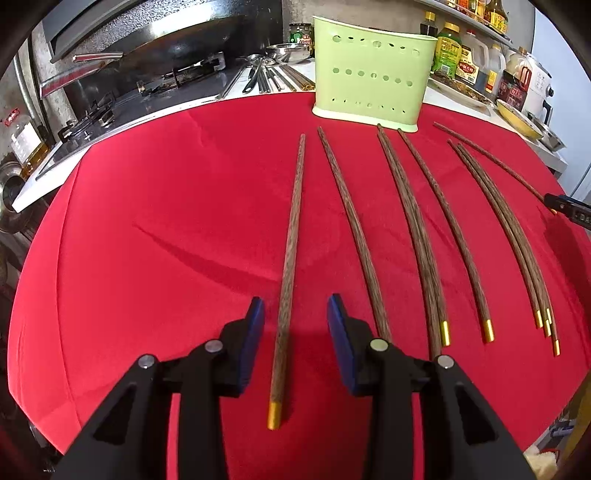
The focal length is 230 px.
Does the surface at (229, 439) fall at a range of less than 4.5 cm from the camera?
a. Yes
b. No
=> b
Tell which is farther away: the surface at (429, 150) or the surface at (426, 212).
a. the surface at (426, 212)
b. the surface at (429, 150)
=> b
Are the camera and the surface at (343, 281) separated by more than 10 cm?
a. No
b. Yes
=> b
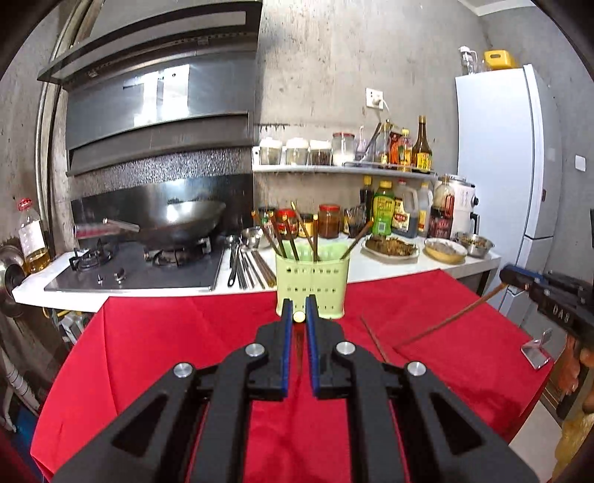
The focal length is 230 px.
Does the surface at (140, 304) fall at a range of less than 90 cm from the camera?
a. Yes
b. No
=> a
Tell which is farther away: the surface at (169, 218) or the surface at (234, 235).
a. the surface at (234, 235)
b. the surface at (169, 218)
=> a
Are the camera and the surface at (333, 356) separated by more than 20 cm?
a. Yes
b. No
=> b
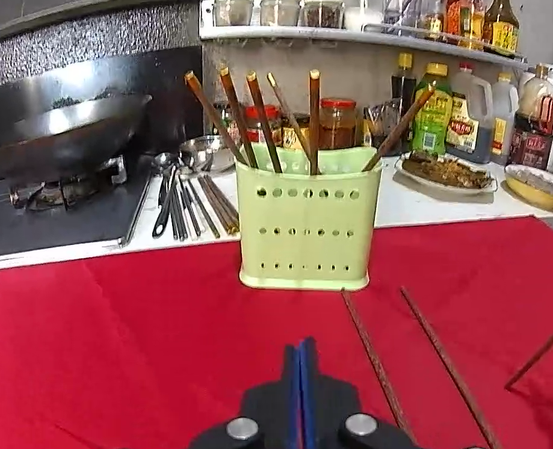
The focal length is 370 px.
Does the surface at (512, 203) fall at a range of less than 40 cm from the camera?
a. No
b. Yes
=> a
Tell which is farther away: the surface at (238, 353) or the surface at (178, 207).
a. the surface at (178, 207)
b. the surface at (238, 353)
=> a
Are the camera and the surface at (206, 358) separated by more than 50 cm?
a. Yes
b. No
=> b
